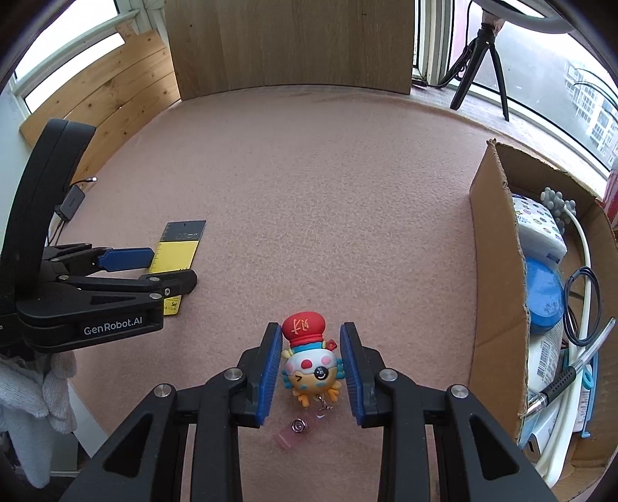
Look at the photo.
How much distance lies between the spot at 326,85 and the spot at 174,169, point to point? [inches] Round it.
Approx. 12in
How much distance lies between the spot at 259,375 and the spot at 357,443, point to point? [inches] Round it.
Approx. 3in
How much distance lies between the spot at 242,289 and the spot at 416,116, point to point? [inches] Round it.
Approx. 13in
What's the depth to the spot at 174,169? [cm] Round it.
Approx. 27cm
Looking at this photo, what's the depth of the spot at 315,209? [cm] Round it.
Approx. 20cm
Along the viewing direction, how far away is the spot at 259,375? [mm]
Approx. 76mm
